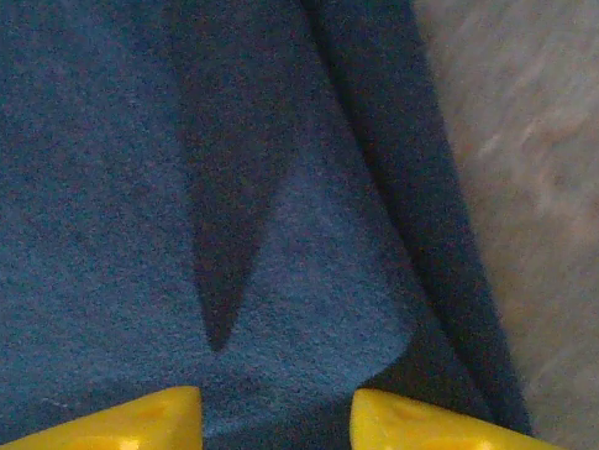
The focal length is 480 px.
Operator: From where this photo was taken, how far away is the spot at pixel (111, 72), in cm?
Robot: I'd estimate 8.1 cm.
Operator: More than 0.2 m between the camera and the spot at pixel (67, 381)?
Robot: no
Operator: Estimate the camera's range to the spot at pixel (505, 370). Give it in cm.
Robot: The depth is 8.1 cm.
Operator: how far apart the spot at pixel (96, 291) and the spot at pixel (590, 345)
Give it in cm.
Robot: 9.2 cm or so.
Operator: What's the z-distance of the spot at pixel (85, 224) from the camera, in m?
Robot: I'd say 0.096 m.
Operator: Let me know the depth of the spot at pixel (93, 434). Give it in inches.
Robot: It's 2.7 in away.
